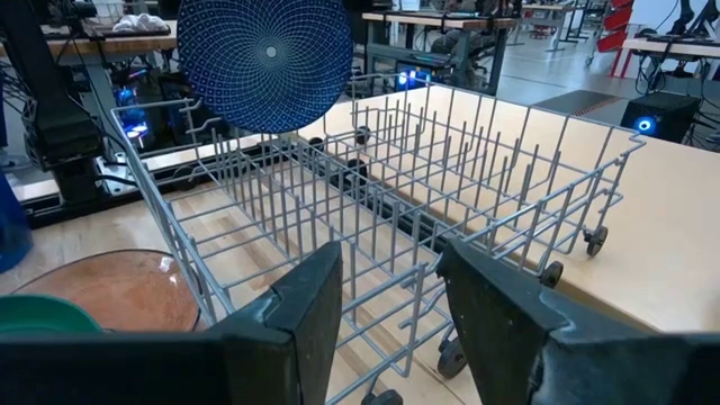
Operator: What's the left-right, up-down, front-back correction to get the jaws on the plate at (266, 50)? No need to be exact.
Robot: 5 inches to the left, 3 inches up, 16 inches forward.
